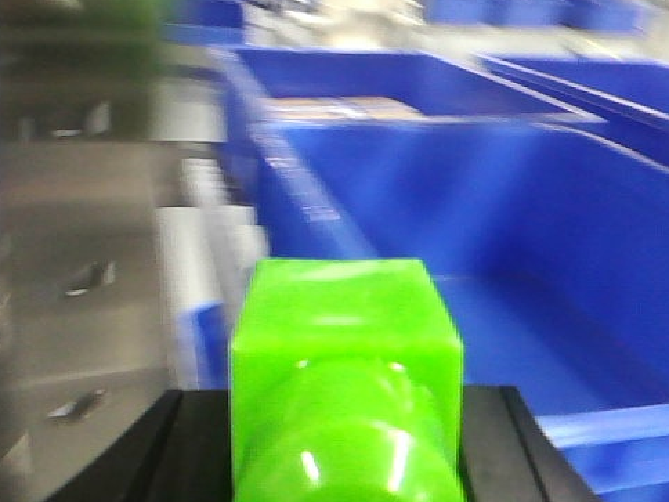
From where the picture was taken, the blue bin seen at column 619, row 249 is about 58.9 centimeters away.
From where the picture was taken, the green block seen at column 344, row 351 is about 9.0 centimeters away.
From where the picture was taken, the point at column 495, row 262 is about 70.2 centimeters away.
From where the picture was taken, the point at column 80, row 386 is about 22.1 centimeters away.
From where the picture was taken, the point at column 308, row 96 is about 110.3 centimeters away.
